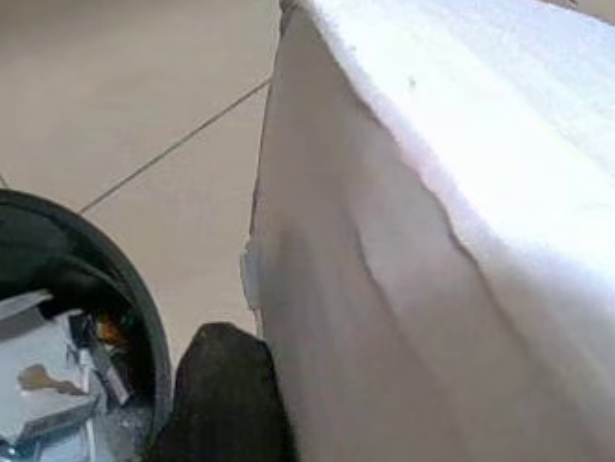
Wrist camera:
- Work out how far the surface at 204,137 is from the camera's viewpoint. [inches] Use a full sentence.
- The image puts the surface at 204,137 at a depth of 26.8 inches.
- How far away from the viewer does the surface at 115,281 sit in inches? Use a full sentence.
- The camera is separated from the surface at 115,281 by 17.6 inches.
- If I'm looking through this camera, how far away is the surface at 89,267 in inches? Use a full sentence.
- The surface at 89,267 is at a depth of 18.3 inches.
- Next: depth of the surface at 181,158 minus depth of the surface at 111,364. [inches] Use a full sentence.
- With the surface at 111,364 set to zero depth, the surface at 181,158 sits at 6.3 inches.
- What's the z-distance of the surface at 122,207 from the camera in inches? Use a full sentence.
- The distance from the camera to the surface at 122,207 is 25.9 inches.
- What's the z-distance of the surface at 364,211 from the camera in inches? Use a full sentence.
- From the lens, the surface at 364,211 is about 2.7 inches away.
